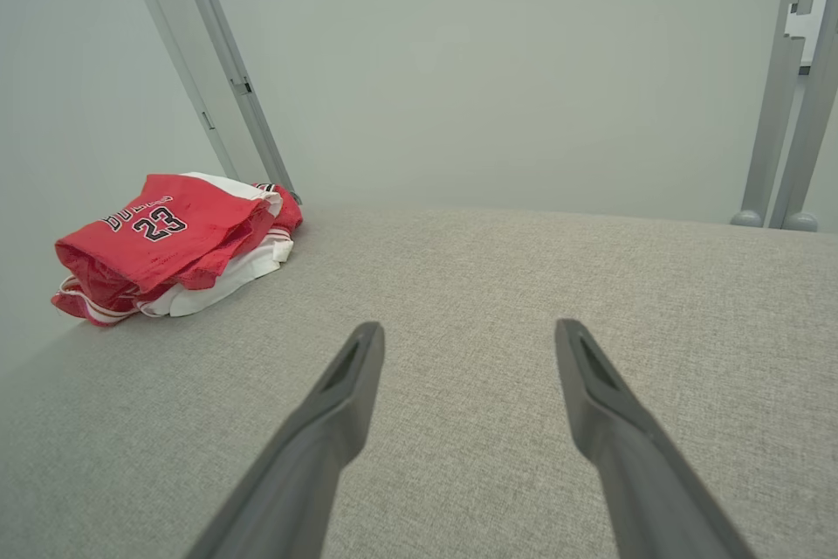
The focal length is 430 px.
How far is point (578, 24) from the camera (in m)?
0.594
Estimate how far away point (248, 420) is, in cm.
26.8
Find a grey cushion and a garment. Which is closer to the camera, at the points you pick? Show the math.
Grey cushion: at (808, 349), depth ≈ 22.9 cm
Garment: at (199, 218), depth ≈ 39.6 cm
Depths: 22.9 < 39.6
Closer to the camera: grey cushion
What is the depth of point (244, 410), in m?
0.275
